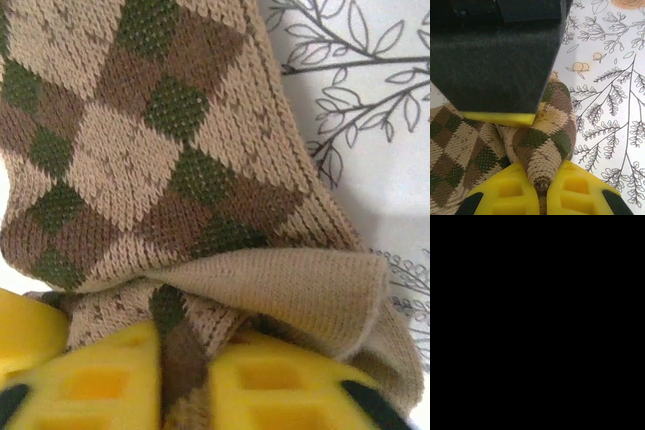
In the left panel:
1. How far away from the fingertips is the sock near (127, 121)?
around 5.3 cm
